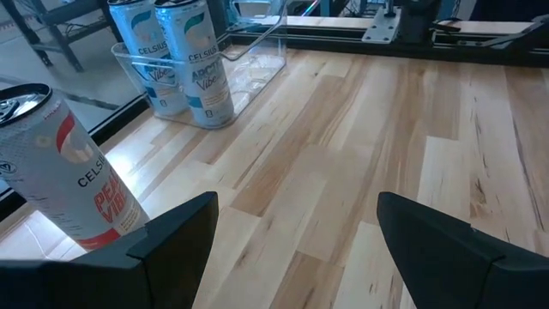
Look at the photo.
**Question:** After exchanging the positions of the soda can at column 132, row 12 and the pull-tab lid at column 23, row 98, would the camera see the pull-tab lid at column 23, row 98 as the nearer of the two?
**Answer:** No.

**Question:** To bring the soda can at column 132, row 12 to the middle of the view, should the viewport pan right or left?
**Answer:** Left.

